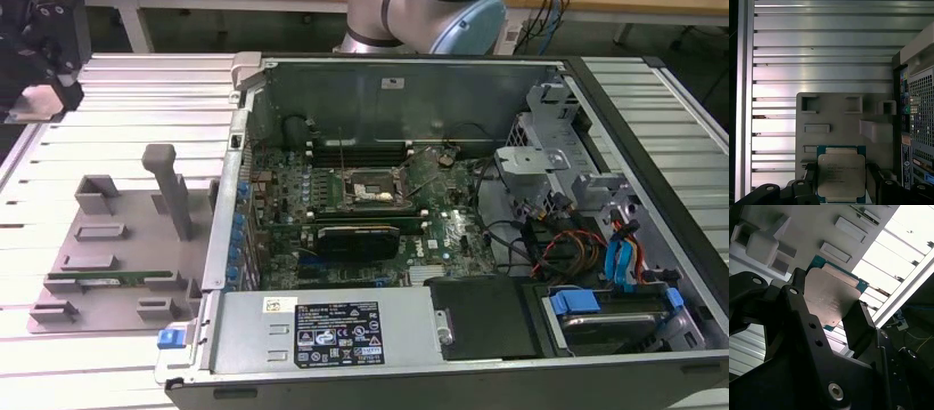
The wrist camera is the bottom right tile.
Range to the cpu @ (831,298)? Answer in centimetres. Its depth is about 14.7 centimetres.
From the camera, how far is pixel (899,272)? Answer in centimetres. Depth: 39.3 centimetres.
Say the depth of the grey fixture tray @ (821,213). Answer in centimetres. Roughly 32.0 centimetres from the viewpoint.
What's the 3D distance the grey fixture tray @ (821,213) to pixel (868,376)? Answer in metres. Around 0.297 metres.
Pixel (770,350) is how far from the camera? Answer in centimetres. Estimated at 9.7 centimetres.
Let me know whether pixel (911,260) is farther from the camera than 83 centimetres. no
